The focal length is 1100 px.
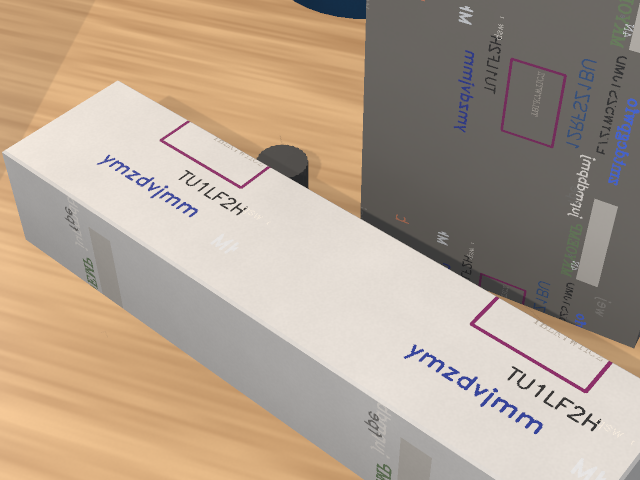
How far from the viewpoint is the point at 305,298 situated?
0.946ft

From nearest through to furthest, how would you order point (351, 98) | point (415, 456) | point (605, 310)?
point (415, 456) → point (605, 310) → point (351, 98)

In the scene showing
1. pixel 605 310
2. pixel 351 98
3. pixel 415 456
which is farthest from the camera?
pixel 351 98

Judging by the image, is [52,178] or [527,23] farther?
[52,178]

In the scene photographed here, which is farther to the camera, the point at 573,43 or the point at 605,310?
the point at 605,310

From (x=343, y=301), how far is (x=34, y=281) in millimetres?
113

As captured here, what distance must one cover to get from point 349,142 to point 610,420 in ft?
0.542

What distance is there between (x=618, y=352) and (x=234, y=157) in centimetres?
12.8

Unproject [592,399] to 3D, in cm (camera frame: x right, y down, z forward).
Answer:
(6.6, 3.8, 26.5)

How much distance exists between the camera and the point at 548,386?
268 millimetres

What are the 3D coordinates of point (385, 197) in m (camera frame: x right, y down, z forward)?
(0.020, -0.013, 0.338)

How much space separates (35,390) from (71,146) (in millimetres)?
74

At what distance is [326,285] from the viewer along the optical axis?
292 mm

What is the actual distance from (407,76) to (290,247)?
57mm

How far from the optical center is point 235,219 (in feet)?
1.017

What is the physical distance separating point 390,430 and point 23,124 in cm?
20.3

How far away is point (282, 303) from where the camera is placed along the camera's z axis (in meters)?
0.287

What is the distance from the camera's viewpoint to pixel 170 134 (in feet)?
1.105

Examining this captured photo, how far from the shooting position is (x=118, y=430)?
0.306m

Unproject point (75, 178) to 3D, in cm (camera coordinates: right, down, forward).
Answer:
(-7.2, -1.8, 32.3)

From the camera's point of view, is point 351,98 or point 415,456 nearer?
point 415,456

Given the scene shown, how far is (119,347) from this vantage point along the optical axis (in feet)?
1.073

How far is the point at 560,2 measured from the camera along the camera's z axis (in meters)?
0.264
